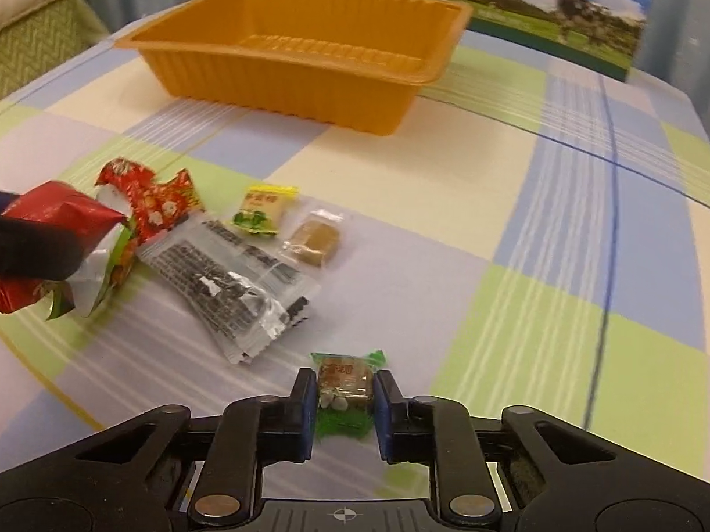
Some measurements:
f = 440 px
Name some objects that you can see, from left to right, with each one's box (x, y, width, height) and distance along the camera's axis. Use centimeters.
1. yellow candy packet: [232, 184, 67, 51], 23.4 cm
2. clear candy packet: [282, 209, 61, 59], 22.0 cm

